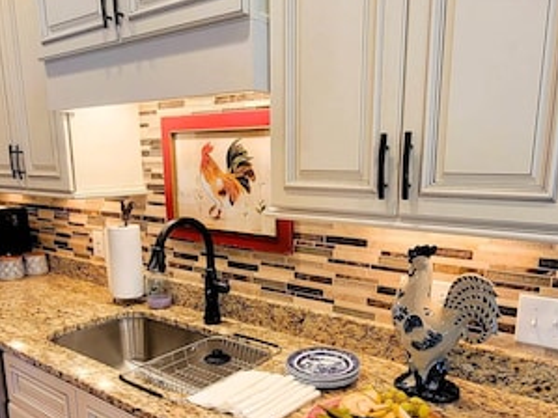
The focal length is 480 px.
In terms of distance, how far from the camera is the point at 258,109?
157cm

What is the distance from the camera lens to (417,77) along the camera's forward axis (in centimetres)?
97

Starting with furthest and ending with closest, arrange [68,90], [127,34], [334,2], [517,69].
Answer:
1. [68,90]
2. [127,34]
3. [334,2]
4. [517,69]

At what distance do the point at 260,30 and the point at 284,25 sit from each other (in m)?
0.07

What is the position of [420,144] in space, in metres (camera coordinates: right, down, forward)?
(0.28, -0.12, 0.98)

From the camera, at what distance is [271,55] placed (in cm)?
117

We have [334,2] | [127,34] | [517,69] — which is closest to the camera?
[517,69]

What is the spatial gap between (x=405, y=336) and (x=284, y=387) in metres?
0.33

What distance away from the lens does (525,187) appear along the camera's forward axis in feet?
2.86

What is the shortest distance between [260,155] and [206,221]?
351mm

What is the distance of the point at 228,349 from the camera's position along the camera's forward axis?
1541mm

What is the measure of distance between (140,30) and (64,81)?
1.45ft

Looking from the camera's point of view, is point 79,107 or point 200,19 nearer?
point 200,19

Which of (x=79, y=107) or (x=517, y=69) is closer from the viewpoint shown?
(x=517, y=69)

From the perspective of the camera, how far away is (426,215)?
0.98 metres

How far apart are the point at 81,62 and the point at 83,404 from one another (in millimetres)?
1039

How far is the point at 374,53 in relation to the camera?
1022mm

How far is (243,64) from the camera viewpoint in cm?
118

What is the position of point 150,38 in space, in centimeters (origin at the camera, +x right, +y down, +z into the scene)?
(-35, -46, 137)

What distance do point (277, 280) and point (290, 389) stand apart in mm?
497

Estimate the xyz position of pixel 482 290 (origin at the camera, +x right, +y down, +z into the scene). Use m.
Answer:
(0.46, 0.19, 1.07)

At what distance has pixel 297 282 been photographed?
5.13ft

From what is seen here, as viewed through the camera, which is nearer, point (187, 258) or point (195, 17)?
point (195, 17)
